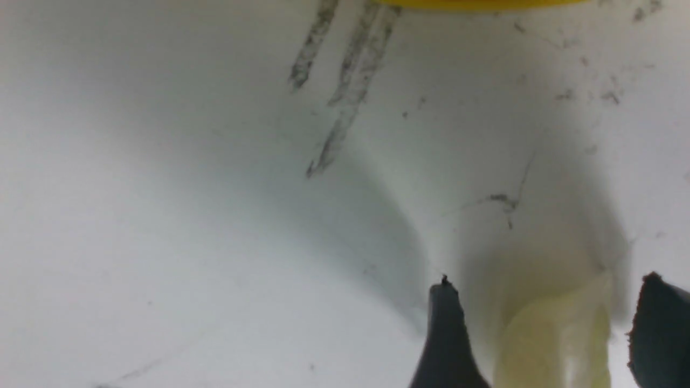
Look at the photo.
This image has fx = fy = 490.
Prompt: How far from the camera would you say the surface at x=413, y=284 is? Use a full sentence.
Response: The z-distance from the camera to the surface at x=413, y=284 is 0.127 meters.

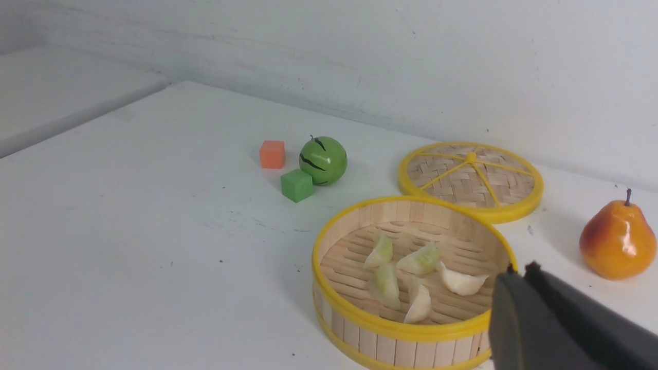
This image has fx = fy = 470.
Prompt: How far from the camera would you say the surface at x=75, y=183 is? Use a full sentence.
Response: The z-distance from the camera to the surface at x=75, y=183 is 0.772 meters.

